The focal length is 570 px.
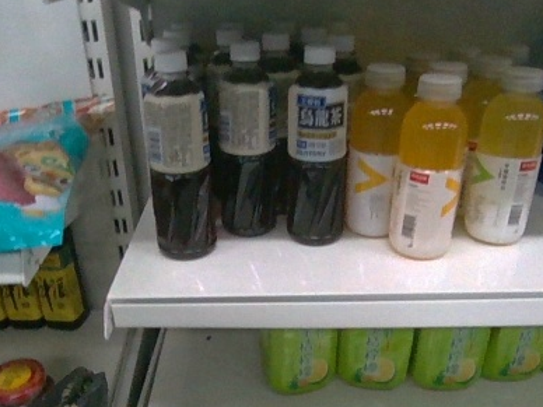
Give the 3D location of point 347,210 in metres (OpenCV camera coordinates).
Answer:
(0.085, 0.008, 0.640)

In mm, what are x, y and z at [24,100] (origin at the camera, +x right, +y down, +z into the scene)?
(-345, -144, 808)

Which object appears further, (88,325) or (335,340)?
(88,325)

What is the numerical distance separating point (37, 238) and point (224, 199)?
212mm

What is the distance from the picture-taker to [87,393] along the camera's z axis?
0.093 meters

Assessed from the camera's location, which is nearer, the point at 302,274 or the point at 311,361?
the point at 302,274

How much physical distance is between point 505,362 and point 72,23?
746 millimetres

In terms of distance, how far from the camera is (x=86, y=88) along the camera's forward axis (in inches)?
31.89

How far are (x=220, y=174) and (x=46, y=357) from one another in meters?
0.447

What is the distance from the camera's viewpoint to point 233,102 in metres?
0.583

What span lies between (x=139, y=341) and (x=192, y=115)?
47.3 centimetres

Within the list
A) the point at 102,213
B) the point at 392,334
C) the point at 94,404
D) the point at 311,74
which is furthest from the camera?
the point at 102,213

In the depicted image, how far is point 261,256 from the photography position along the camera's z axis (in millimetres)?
611

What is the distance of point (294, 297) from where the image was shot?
0.545 m

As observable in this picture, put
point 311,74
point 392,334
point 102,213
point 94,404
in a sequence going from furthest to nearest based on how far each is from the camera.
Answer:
point 102,213
point 392,334
point 311,74
point 94,404

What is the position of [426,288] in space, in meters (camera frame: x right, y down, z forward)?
(0.152, 0.084, 0.551)

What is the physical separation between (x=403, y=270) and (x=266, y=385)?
0.316 m

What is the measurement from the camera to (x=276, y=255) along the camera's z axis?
610 millimetres

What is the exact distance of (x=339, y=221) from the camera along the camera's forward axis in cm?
62.9

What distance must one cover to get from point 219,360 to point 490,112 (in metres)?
0.515

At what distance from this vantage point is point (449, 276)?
57.1 cm

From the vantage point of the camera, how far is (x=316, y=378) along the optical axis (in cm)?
76.1

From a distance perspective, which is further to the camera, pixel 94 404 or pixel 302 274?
pixel 302 274
